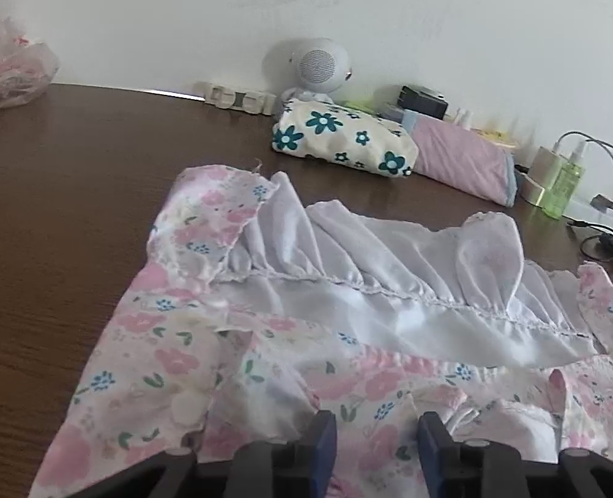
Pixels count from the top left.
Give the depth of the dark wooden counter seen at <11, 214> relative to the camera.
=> 0.272 meters.
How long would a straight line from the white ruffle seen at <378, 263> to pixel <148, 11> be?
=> 0.585 meters.
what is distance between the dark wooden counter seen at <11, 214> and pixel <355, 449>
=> 0.276 meters.
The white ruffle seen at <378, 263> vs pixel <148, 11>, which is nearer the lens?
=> The white ruffle seen at <378, 263>.
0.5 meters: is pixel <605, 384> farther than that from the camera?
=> No.
